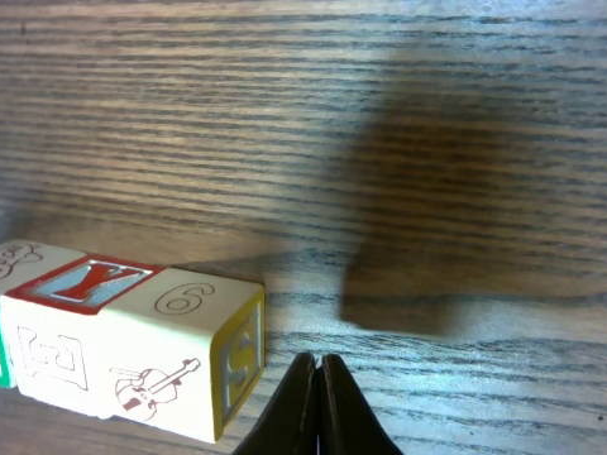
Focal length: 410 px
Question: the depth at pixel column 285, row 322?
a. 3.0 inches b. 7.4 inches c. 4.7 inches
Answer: c

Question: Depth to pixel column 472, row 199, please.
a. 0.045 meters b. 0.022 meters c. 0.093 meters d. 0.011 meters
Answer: c

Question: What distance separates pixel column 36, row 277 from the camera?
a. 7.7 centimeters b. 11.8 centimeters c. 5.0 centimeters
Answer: b

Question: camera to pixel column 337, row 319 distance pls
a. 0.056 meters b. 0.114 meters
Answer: b

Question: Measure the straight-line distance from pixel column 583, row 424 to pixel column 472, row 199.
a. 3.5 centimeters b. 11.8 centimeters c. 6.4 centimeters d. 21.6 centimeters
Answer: c

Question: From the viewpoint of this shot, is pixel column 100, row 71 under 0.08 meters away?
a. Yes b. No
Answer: b

